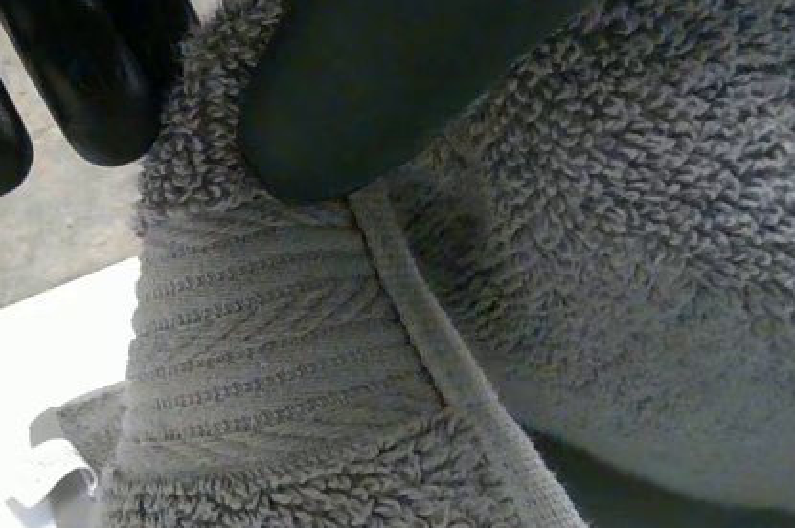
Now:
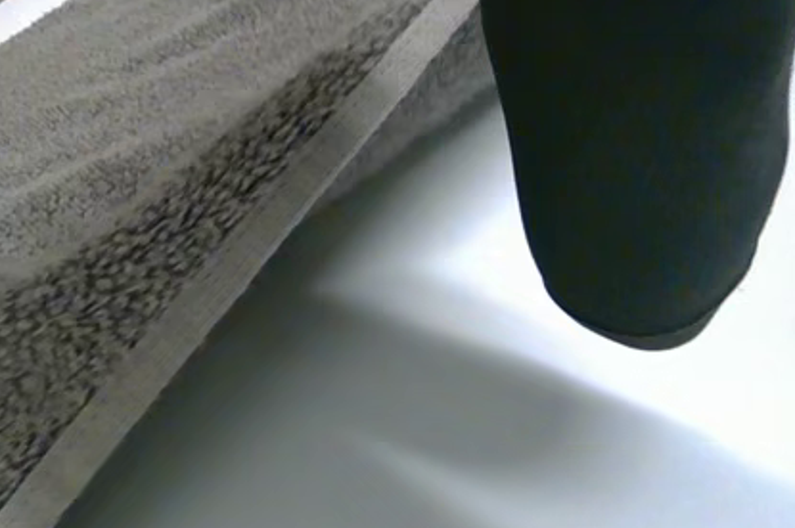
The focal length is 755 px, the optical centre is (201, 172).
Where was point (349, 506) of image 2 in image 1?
out of view
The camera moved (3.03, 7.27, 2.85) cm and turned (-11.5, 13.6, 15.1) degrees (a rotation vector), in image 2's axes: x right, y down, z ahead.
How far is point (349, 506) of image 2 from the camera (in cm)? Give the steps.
Same point in image 1: out of view, so can't triangulate
Estimated depth ≈ 21.8 cm
